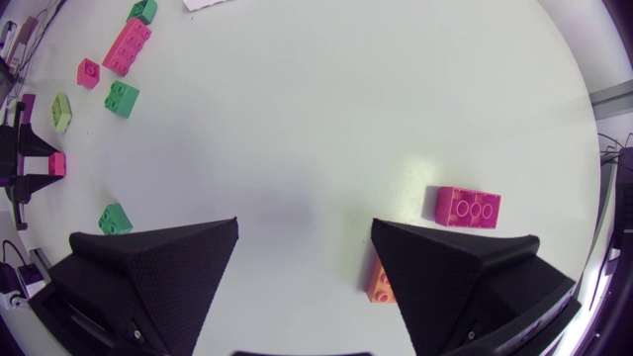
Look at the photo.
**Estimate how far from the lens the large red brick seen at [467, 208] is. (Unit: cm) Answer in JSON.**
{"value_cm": 14.7}

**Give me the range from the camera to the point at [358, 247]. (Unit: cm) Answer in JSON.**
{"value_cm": 16.8}

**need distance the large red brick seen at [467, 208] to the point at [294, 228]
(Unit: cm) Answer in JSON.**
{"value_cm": 14.2}

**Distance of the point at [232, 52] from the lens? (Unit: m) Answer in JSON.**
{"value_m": 0.177}

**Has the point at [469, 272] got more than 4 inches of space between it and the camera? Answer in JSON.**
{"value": false}

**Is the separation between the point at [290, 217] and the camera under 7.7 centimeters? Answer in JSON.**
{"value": false}

